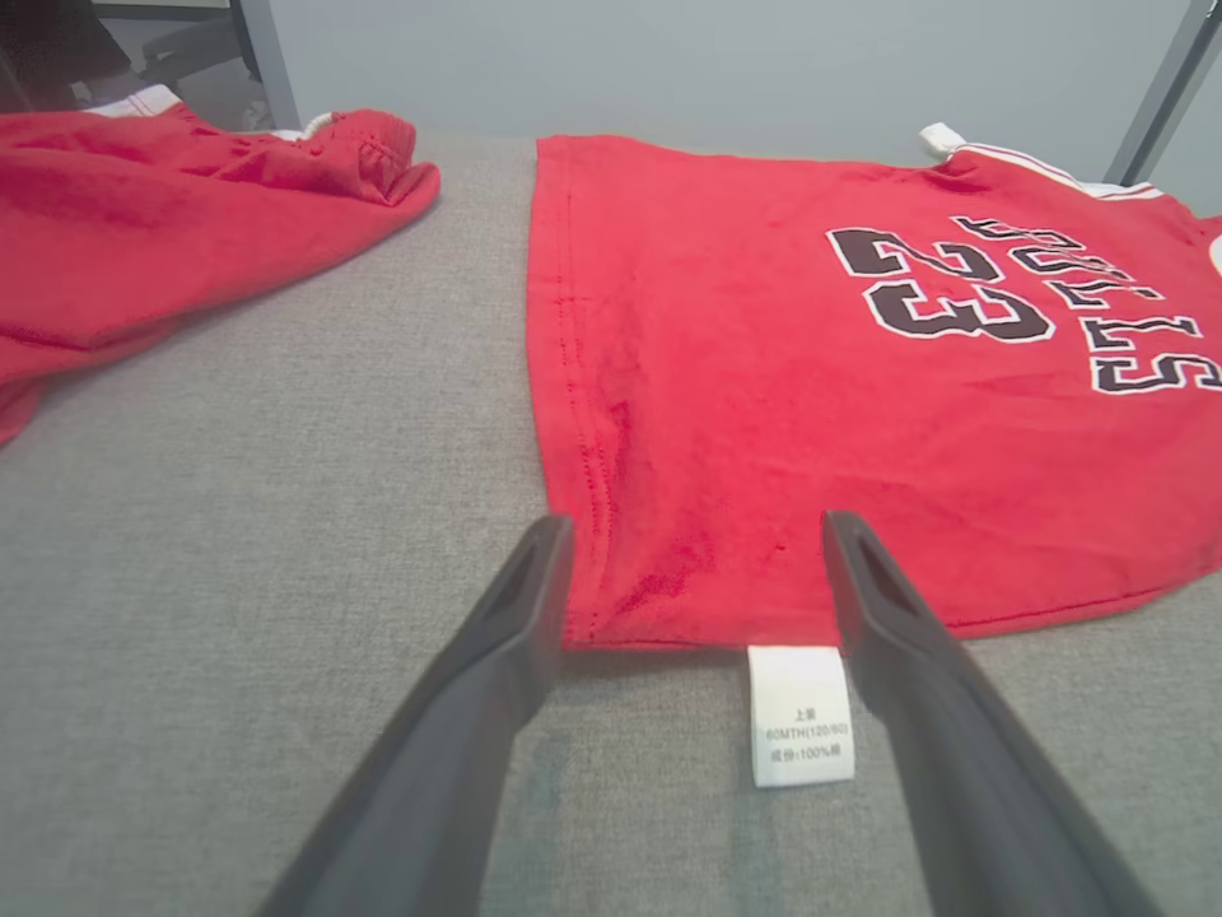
1. need width of the white label at [798, 713]
Give it in inches.
About 1.0 inches.
2. What distance separates the white label at [798, 713] from the camera? Give it in inches.
About 6.0 inches.
